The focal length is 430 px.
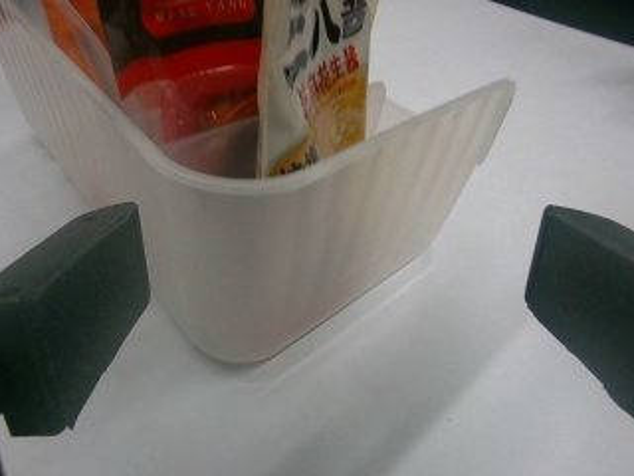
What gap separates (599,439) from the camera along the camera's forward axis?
0.153 metres

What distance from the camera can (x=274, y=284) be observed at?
0.120 meters

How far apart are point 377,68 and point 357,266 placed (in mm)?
280

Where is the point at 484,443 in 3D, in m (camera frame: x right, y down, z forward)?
(0.057, 0.070, 0.147)

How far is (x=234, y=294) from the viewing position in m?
0.118

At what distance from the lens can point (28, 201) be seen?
0.683 feet

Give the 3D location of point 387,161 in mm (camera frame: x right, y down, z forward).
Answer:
(19, -21, 117)

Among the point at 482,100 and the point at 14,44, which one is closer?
the point at 482,100

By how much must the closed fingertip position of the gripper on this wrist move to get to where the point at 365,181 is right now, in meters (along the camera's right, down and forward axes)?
(0.010, -0.010, 0.007)

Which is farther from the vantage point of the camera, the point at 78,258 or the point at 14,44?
the point at 14,44

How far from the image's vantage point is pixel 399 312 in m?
0.184

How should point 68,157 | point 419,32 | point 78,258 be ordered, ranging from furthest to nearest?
point 419,32
point 68,157
point 78,258

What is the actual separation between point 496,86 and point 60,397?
0.147 meters

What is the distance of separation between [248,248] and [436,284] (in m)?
0.121

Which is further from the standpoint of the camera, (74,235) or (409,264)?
(409,264)

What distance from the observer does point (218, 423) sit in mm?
140

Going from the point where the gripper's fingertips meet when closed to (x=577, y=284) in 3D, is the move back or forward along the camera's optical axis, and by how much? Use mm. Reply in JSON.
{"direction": "back", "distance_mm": 26}

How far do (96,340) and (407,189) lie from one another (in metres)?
0.101

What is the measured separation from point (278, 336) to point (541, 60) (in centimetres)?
44.4

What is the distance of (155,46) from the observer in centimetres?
13.0

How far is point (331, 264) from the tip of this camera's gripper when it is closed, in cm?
3.2

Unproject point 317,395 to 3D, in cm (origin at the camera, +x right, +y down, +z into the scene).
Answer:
(0.0, 5.6, 15.2)

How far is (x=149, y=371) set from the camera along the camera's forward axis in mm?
152

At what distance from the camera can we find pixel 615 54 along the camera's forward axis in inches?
19.17

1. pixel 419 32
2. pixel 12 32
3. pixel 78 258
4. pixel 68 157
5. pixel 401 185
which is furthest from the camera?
pixel 419 32

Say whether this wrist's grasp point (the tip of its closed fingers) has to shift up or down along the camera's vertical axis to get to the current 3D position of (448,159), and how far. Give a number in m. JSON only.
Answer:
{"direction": "up", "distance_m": 0.023}
